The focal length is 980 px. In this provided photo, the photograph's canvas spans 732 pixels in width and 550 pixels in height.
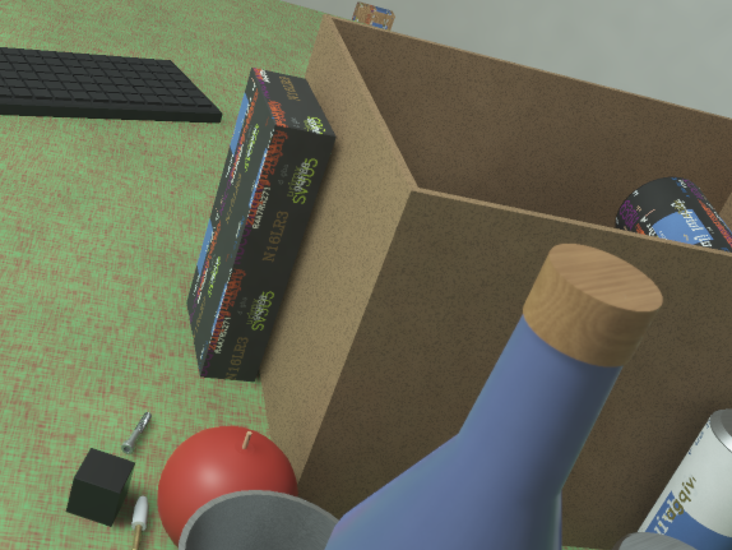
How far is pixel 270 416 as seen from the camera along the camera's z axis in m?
0.63

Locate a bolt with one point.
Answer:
[137,433]

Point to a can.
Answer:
(726, 485)

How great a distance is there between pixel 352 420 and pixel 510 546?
0.902ft

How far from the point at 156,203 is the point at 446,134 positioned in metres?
0.26

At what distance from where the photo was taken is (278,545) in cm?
47.8

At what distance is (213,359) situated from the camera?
648 mm

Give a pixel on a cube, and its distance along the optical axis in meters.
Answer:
[100, 486], 0.508 meters

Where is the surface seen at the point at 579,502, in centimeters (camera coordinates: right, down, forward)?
(13.1, 14.0, 60.9)

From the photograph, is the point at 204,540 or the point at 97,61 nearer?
the point at 204,540

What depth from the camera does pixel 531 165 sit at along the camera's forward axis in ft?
2.53

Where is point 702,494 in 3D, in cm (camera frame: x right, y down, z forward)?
(18.6, 12.1, 55.2)

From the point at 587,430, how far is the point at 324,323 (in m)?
0.31

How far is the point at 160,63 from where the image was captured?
106.9 cm

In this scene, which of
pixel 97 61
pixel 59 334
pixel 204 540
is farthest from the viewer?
pixel 97 61

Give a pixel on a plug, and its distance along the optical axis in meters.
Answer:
(139, 522), 0.521 meters

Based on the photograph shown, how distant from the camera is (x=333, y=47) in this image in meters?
0.64

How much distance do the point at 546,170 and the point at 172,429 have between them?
1.184 feet

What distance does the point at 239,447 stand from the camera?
1.652 ft

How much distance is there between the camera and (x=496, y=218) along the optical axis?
483 millimetres
